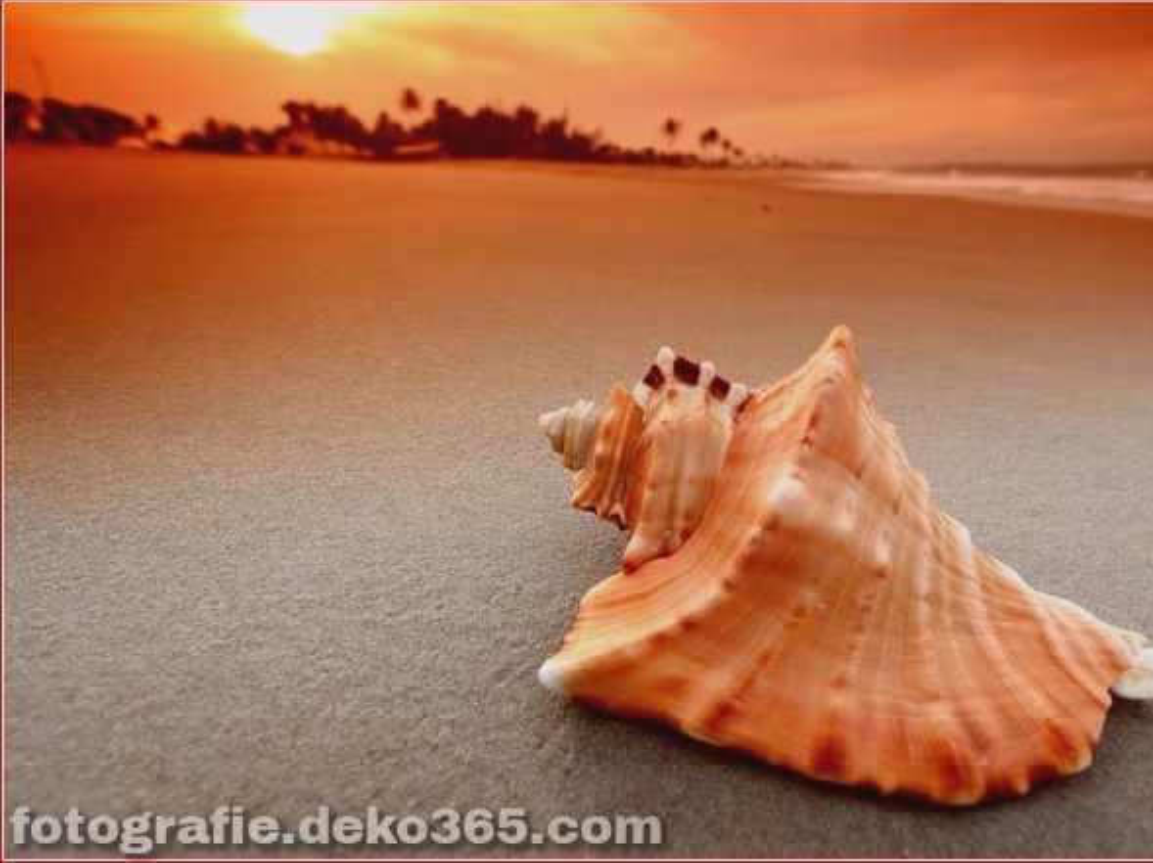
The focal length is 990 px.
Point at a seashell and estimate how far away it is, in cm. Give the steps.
Pixel: (823, 597)
Edges: (541, 421), (1093, 738)
Apparent span = √((1093 − 541)² + (738 − 421)²) = 637 px
Real span ≈ 12.5 cm
Distance from the camera = focal length × real span ÷ apparent span = 990 × 12.5 ÷ 637 = 19.4 cm
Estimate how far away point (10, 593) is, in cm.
22.6
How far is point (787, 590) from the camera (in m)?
0.191
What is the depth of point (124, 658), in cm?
20.7
